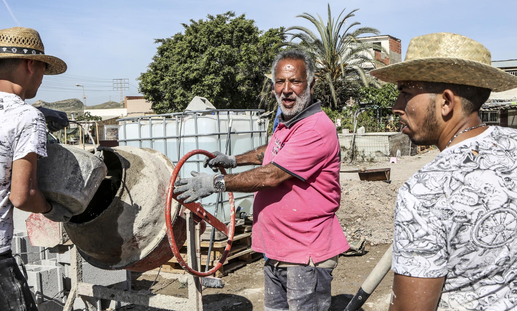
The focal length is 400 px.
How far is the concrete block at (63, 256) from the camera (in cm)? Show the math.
Endpoints: (64, 245), (64, 263)
Physical size ≈ 18.9 cm
Apparent size = 263 − 245 = 18 px
Distance from the camera = focal length × physical size / apparent size = 400 × 18.9 / 18 = 420.0 cm
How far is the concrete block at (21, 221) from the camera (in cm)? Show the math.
Endpoints: (17, 208), (17, 231)
Physical size ≈ 28.0 cm
Apparent size = 231 − 208 = 23 px
Distance from the camera = focal length × physical size / apparent size = 400 × 28.0 / 23 = 487.0 cm
